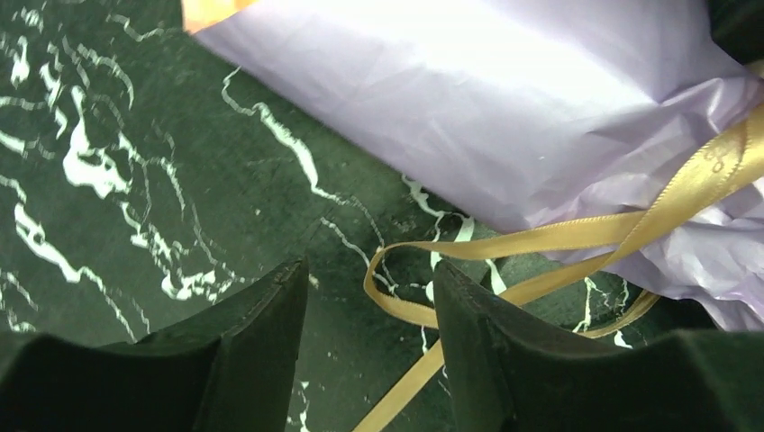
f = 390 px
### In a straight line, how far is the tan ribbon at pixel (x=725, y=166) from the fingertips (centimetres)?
11.1 cm.

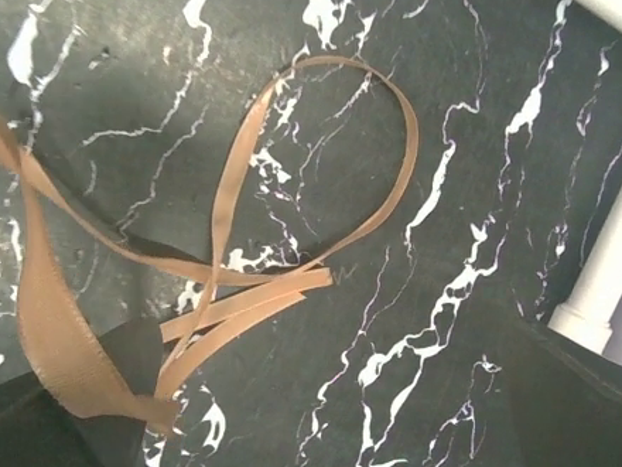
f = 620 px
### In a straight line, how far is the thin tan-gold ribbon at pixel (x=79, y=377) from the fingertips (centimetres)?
6.2 cm.

